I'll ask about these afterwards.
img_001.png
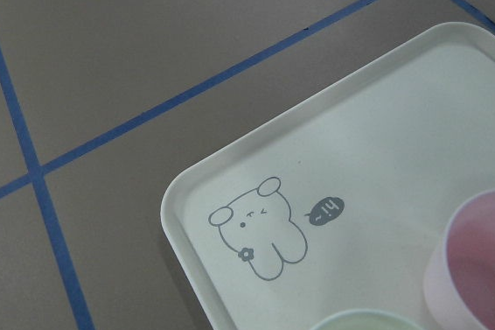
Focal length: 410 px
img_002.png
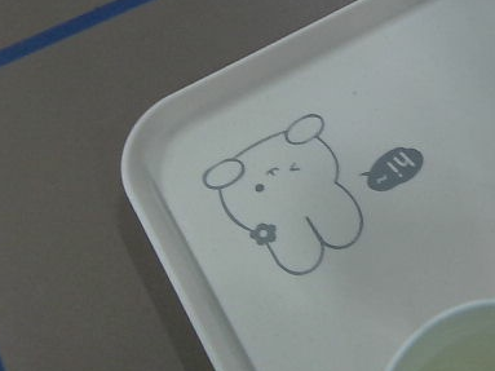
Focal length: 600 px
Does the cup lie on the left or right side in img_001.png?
right
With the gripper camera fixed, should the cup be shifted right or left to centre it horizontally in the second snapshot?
left
